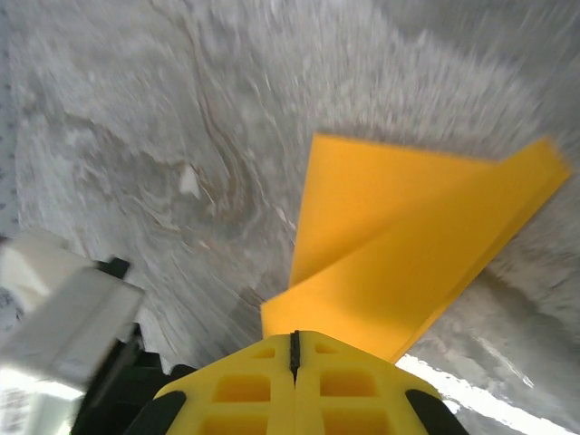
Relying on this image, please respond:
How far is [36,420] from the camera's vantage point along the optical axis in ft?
0.325

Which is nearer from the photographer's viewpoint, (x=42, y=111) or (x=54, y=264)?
(x=54, y=264)

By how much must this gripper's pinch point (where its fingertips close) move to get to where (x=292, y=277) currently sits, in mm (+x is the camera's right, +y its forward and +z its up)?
(-1, 61, 9)

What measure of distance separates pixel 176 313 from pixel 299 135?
0.150 metres

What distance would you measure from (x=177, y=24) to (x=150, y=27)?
34 mm

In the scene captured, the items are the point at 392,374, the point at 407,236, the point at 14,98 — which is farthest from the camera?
the point at 14,98

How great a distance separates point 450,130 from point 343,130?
0.039 metres

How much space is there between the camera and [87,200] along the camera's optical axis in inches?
13.21

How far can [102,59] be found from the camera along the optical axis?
0.285 meters

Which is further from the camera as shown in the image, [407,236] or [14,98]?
[14,98]

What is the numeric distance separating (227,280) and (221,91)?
3.86 inches

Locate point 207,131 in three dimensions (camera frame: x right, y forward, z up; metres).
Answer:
(-0.046, 0.192, 0.047)

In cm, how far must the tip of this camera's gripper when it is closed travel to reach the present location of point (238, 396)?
2.4

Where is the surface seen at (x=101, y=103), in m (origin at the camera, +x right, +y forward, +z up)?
(-0.158, 0.292, 0.095)

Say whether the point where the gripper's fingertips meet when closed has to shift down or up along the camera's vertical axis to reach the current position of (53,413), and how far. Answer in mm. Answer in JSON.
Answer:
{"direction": "down", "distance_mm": 20}

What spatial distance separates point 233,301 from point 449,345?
0.364 ft

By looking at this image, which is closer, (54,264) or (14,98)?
(54,264)

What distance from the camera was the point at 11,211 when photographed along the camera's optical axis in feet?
2.052

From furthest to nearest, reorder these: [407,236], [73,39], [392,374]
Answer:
[73,39] > [407,236] > [392,374]

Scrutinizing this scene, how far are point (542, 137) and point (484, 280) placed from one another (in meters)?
0.041

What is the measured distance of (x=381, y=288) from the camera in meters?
0.106

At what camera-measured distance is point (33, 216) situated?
506mm

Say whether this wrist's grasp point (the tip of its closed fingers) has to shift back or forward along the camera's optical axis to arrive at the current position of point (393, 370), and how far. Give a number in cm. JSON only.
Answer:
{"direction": "back", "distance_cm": 2.3}

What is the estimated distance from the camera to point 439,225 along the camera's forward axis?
95mm

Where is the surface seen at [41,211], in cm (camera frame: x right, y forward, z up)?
(-33.5, 46.9, 0.8)

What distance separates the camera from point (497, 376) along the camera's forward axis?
10.1cm

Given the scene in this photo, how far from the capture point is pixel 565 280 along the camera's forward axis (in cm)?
8.9
